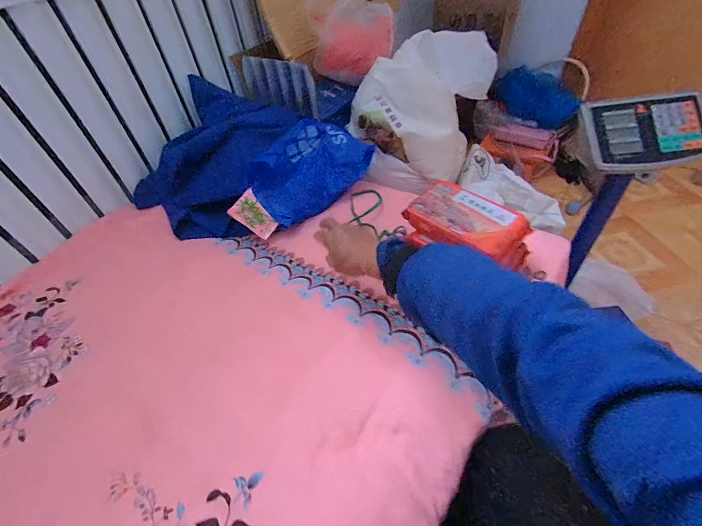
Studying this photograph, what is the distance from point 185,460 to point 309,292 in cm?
30.8

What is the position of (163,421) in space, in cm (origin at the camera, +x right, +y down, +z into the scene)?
(-27.7, 23.4, 48.4)

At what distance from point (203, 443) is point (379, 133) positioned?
791mm

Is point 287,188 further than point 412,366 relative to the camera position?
Yes

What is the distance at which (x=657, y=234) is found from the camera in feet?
3.920

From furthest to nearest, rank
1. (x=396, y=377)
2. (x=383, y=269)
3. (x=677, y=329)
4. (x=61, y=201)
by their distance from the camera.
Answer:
1. (x=677, y=329)
2. (x=61, y=201)
3. (x=396, y=377)
4. (x=383, y=269)

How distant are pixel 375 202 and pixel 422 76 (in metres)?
0.402

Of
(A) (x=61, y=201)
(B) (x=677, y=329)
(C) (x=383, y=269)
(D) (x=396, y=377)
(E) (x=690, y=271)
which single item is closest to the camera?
(C) (x=383, y=269)

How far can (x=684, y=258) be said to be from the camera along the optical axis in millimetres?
1132

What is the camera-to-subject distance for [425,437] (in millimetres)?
441

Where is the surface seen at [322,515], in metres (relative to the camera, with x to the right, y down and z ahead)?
(-0.034, 0.303, 0.394)

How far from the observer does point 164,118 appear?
84.6 cm

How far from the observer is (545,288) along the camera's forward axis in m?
0.288

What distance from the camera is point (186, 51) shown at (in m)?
0.837

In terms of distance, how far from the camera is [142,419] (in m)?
0.492

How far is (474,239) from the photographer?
0.544 m

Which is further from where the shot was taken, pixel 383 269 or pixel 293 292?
pixel 293 292

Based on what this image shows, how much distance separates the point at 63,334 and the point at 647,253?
5.439ft

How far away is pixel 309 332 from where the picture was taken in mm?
566

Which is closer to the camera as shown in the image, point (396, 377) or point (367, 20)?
point (396, 377)

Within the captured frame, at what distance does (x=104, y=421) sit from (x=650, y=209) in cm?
174.7

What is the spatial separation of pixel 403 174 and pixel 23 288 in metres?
0.934

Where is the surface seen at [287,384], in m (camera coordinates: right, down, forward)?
(-0.100, 0.189, 0.513)
